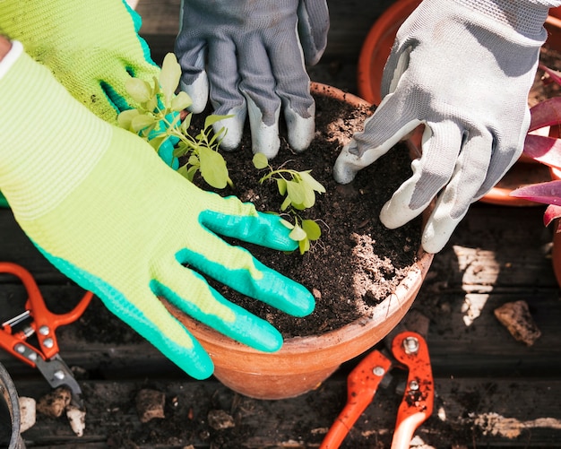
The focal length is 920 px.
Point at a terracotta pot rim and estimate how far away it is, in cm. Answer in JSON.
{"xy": [349, 327], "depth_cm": 78.5}
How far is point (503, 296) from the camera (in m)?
1.053
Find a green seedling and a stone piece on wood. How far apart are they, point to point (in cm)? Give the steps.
Green seedling: pixel (171, 126), depth ~ 76.4 cm
Stone piece on wood: pixel (518, 322), depth ~ 101.6 cm
Difference in the image plane ~ 40.0 cm
Depth difference = 101.6 - 76.4 = 25.2 cm
Total distance = sqrt(difference in the image plane**2 + depth difference**2) = sqrt(40.0**2 + 25.2**2) = 47.3 cm
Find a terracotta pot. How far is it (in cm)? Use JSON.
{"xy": [305, 349], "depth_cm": 78.0}
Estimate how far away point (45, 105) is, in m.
0.728
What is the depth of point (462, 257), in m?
1.067
